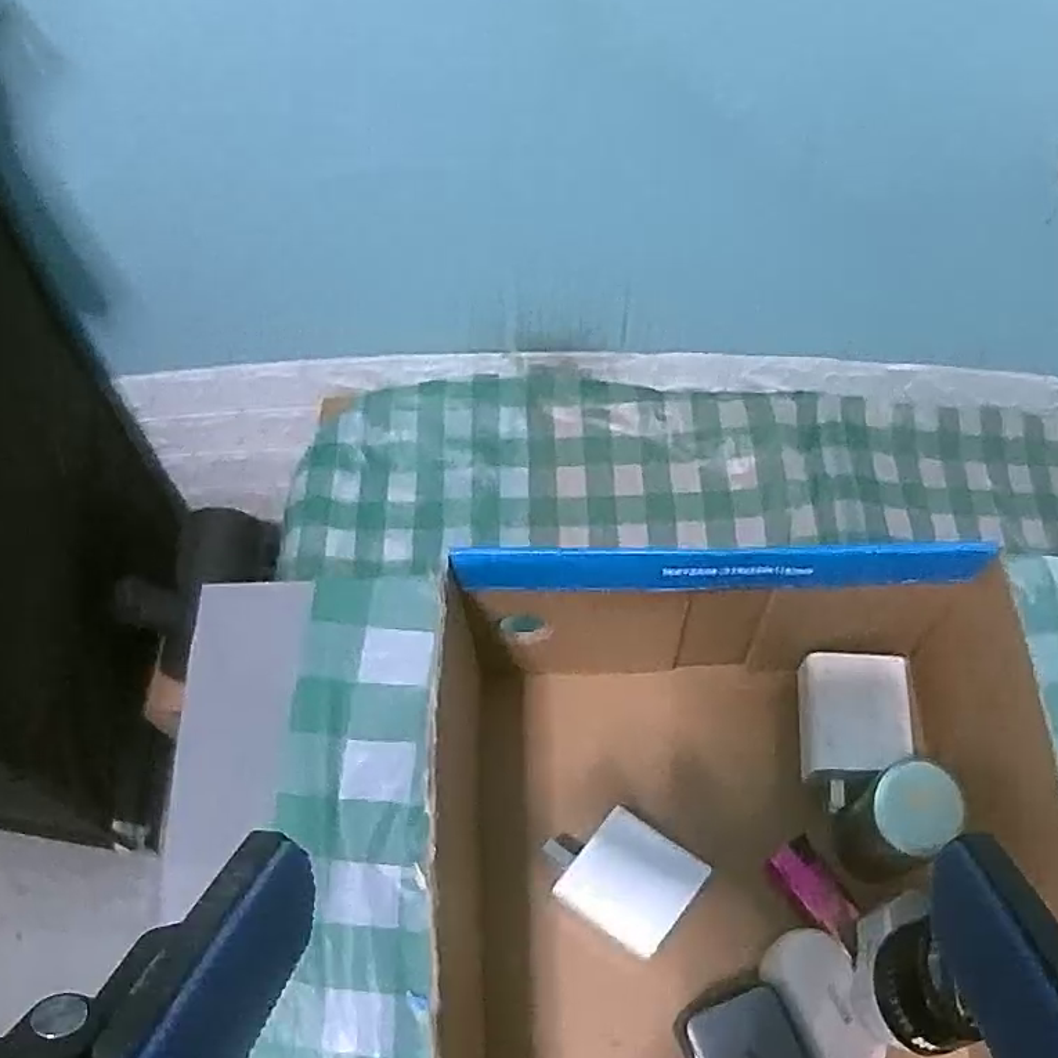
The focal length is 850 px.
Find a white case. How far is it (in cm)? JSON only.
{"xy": [824, 1003], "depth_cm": 31.3}
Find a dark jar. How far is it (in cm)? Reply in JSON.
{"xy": [901, 820], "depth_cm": 31.9}
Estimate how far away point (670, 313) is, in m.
0.842
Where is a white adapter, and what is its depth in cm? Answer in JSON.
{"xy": [631, 878], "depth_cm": 33.9}
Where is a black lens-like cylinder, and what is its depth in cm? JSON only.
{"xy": [921, 986], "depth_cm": 27.7}
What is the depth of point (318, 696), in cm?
39.8
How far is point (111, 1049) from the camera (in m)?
0.065
